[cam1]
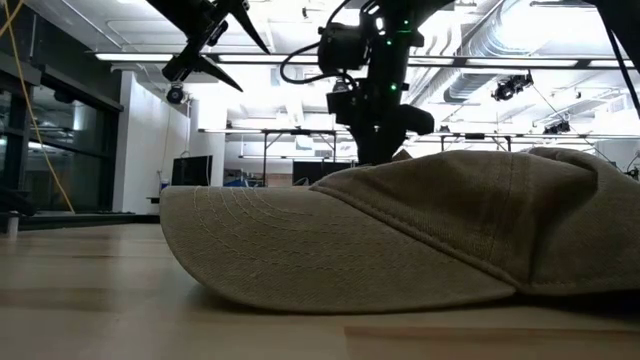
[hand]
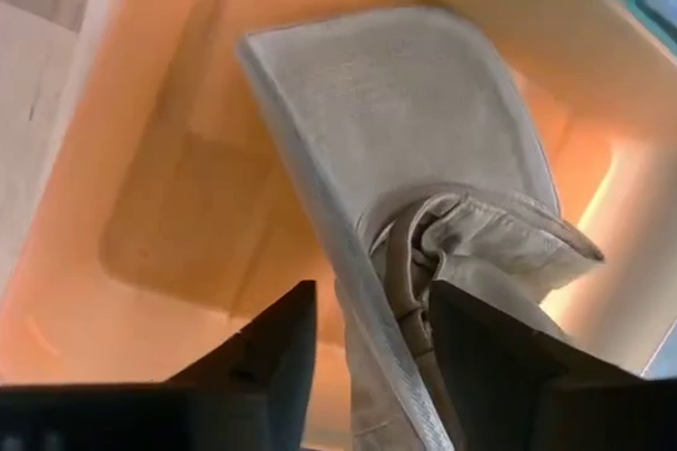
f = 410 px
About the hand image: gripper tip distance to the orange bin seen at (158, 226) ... 11.2 centimeters.
